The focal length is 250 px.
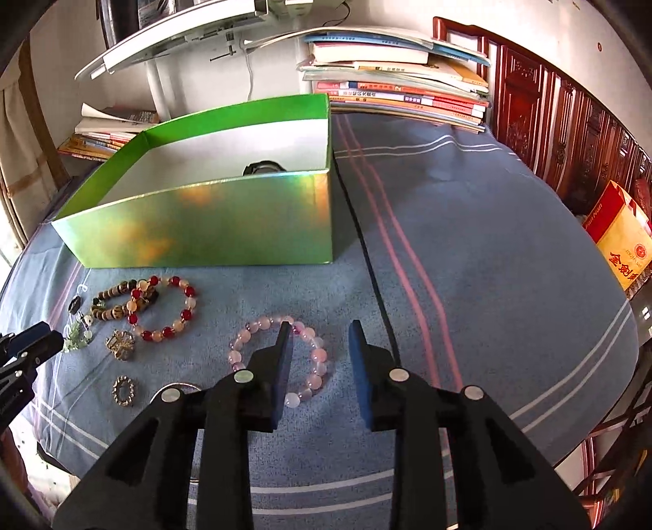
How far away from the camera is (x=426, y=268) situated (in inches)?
6.64

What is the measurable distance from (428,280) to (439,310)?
2.4 cm

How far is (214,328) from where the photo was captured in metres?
0.148

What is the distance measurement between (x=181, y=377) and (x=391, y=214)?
0.201 m

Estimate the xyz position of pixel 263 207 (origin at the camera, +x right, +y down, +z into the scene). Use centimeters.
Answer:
(-3.3, -3.2, 13.5)

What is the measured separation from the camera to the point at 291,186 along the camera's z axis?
0.125 metres

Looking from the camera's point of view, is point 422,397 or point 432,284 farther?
point 432,284

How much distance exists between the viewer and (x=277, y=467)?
0.310 ft

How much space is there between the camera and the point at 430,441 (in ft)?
0.156

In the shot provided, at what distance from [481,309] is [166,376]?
8.32 inches

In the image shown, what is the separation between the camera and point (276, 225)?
146 millimetres

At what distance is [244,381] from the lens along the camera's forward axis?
0.072 m

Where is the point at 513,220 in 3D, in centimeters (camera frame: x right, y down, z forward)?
(19.4, -4.5, 19.7)

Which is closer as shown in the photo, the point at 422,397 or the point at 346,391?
the point at 422,397

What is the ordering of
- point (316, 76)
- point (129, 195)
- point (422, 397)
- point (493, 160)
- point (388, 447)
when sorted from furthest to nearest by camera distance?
point (316, 76)
point (493, 160)
point (129, 195)
point (388, 447)
point (422, 397)

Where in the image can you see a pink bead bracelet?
(318,355)

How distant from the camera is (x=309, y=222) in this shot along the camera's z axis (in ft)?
0.473

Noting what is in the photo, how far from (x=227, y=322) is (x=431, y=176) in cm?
24.0
